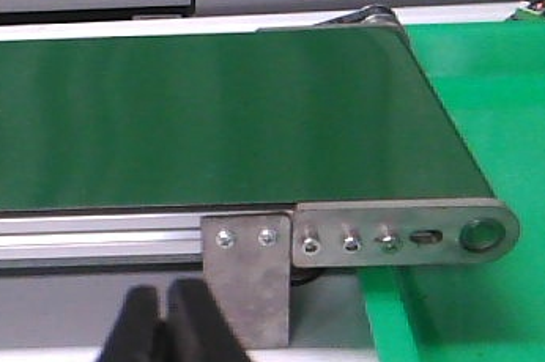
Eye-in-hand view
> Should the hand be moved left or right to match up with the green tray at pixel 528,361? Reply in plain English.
The green tray at pixel 528,361? right.
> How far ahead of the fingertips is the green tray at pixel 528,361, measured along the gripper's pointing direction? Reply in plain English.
About 15.6 centimeters, forward only.
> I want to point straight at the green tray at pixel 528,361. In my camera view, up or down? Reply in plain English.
Down, toward the green tray at pixel 528,361.
